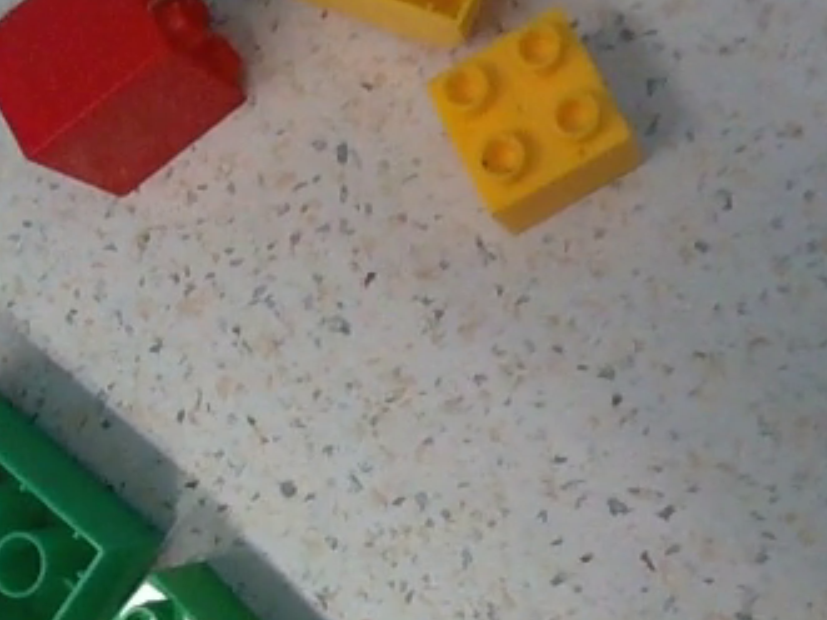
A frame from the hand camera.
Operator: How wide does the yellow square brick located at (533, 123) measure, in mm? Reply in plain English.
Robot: The real width of the yellow square brick located at (533, 123) is roughly 31 millimeters.
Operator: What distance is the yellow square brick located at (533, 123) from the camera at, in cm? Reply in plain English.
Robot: The estimated depth of the yellow square brick located at (533, 123) from the camera is 18.8 centimeters.
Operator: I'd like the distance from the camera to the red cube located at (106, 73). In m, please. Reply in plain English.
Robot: The red cube located at (106, 73) sits 0.195 meters from the camera.
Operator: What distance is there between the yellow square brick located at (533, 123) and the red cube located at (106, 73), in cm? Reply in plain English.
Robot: The distance of the yellow square brick located at (533, 123) from the red cube located at (106, 73) is about 8.7 centimeters.
